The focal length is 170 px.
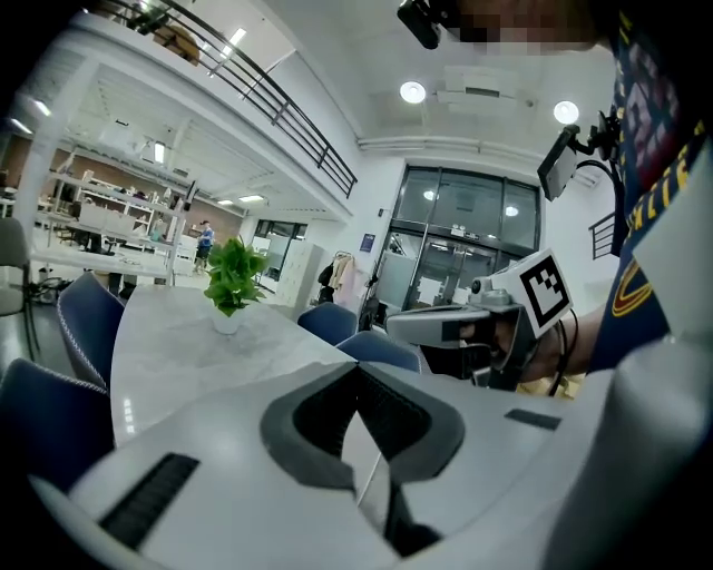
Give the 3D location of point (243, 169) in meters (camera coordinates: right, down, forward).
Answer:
(-2.439, -2.393, 2.831)

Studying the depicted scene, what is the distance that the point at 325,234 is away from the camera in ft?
14.81

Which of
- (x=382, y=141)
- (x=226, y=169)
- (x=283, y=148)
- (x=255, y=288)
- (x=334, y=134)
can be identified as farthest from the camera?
(x=382, y=141)

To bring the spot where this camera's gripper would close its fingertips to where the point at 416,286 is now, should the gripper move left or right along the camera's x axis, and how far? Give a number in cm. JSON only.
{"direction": "right", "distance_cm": 134.0}

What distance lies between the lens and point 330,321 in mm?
1037

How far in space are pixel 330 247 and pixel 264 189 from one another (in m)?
2.29

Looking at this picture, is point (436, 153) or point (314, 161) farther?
point (436, 153)

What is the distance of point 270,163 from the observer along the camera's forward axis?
2.15 meters

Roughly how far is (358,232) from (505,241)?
3.46 meters

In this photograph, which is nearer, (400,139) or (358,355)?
(358,355)

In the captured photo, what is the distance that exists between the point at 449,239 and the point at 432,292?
4.106ft

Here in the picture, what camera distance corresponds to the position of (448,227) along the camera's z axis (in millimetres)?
3448

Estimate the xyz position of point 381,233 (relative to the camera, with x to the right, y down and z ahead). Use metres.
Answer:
(0.593, -1.111, 3.848)

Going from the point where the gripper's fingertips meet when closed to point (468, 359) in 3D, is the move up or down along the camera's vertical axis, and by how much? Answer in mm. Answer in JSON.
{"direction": "down", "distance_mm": 26}

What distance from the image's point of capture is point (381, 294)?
154.82 inches

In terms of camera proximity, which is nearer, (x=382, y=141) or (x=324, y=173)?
(x=324, y=173)

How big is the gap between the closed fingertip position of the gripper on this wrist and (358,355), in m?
0.62

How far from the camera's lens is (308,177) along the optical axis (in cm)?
279.8

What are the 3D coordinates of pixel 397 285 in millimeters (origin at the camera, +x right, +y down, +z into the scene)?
(943, 124, 3809)

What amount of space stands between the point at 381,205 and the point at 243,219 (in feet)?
18.43

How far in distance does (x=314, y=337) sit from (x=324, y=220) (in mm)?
4429

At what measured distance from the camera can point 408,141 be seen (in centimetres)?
347.8

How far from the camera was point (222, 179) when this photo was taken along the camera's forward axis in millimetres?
3351

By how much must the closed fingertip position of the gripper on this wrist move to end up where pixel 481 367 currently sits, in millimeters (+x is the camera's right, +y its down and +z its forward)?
(117, 34, 23)

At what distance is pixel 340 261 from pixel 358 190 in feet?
7.21

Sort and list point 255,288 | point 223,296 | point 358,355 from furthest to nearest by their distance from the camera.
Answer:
1. point 358,355
2. point 255,288
3. point 223,296

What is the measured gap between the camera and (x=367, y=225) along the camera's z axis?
404.0cm
